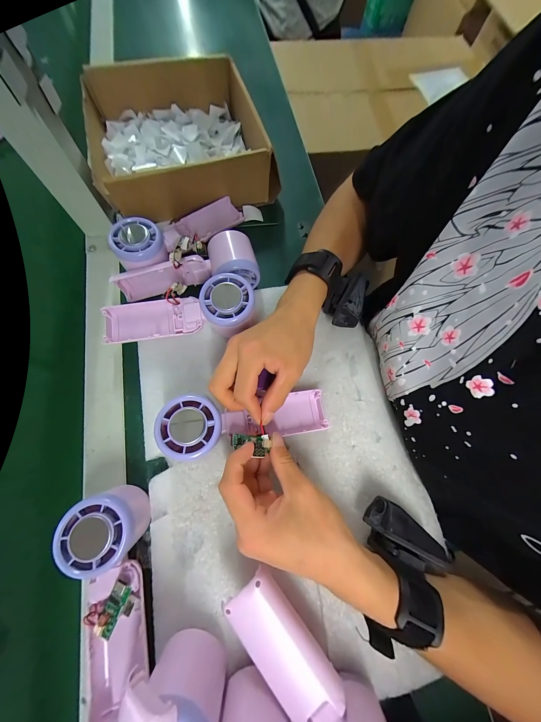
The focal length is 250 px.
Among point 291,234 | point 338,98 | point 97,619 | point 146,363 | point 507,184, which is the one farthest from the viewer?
point 338,98

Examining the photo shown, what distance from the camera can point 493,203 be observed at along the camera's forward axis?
16.3 cm

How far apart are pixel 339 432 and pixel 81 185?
0.394 m

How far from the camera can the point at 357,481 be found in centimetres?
25.8

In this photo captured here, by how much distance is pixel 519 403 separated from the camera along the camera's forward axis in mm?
158

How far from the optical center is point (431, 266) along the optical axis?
19.9cm

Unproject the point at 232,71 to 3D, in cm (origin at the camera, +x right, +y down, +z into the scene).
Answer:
(-5.2, -39.3, 33.7)

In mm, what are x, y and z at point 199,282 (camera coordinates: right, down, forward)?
(-89, -98, 310)

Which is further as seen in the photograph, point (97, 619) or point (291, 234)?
point (291, 234)

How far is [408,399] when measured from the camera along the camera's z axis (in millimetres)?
236

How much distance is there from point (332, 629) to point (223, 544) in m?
0.119

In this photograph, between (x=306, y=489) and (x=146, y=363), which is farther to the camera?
(x=146, y=363)

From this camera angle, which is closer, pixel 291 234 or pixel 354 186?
pixel 354 186

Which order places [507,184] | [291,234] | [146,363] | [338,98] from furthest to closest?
[338,98]
[291,234]
[146,363]
[507,184]

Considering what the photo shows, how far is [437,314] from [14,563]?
0.952 metres

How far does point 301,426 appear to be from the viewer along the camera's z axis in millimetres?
267

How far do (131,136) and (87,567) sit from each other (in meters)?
0.502

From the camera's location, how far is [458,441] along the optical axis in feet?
0.652

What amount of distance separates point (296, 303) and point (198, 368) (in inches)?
5.12

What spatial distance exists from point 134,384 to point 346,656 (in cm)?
32.4

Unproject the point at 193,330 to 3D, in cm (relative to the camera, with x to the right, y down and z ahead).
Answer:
(-8.4, -3.3, 27.1)

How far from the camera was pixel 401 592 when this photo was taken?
183 millimetres

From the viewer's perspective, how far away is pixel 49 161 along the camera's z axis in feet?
0.823
